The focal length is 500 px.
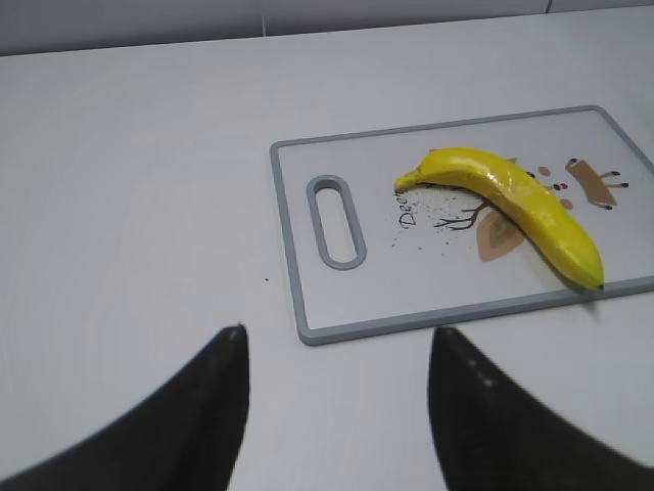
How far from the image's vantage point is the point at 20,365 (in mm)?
362

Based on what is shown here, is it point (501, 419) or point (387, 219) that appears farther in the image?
point (387, 219)

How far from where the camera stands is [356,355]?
36.4 centimetres

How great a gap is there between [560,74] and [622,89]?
67 millimetres

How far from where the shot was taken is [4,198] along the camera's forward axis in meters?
0.466

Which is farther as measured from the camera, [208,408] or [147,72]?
[147,72]

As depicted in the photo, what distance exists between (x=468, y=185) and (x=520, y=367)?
0.163 meters

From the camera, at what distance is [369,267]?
40.5 centimetres

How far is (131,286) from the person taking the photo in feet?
1.322

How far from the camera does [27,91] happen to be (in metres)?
0.572

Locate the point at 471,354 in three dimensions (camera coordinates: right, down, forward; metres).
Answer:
(0.029, 0.025, 0.101)

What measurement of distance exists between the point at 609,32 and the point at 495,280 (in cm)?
43.1

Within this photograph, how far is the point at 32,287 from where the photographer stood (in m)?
0.403

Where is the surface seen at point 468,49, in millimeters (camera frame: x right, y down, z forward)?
(168, -220, 613)

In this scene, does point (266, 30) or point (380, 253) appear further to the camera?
point (266, 30)

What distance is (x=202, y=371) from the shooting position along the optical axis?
0.093 metres

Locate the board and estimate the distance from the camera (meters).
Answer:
(307, 307), 0.383 meters

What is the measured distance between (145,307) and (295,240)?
12.9cm
